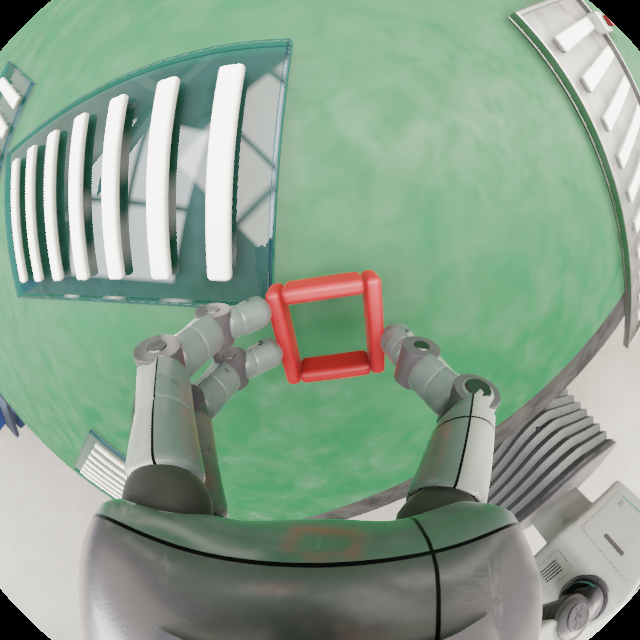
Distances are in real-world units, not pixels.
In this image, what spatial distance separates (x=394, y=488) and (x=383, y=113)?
1.387 feet

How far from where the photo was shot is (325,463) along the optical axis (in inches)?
10.15

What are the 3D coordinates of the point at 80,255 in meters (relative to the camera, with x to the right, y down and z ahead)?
(-0.191, -0.052, 0.132)

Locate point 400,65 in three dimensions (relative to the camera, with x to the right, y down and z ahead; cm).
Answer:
(5.3, -16.8, 9.9)

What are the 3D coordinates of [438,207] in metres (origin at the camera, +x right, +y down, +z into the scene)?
(0.079, -0.075, 0.145)

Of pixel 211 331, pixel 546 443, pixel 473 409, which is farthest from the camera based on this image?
pixel 546 443

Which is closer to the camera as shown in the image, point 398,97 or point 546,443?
point 398,97

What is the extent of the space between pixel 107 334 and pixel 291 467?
0.806 ft

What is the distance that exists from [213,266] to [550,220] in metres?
0.273

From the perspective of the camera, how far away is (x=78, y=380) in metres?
0.206

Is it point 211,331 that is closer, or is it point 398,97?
point 211,331

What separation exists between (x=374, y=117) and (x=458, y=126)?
6.1 cm

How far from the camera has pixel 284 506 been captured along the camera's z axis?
0.317m

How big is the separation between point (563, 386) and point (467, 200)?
32.4cm

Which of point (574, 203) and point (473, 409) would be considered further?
point (574, 203)

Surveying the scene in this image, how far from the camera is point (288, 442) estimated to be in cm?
23.8

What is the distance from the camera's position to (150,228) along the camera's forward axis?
12.9 cm

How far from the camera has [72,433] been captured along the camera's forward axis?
26.4cm

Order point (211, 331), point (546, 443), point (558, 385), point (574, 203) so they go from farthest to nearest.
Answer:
1. point (546, 443)
2. point (558, 385)
3. point (574, 203)
4. point (211, 331)

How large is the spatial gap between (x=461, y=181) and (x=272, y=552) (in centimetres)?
19.8

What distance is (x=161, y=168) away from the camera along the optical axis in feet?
0.371

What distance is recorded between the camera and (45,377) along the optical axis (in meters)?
0.208

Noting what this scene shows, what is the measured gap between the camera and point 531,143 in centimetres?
11.5
